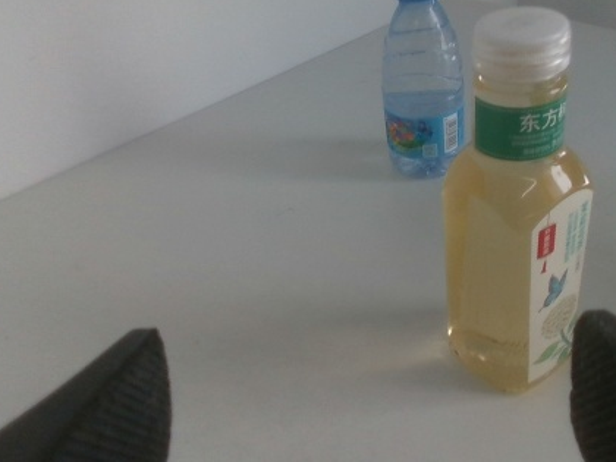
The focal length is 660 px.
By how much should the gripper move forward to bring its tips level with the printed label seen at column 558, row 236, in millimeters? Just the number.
173
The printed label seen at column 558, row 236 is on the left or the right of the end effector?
right
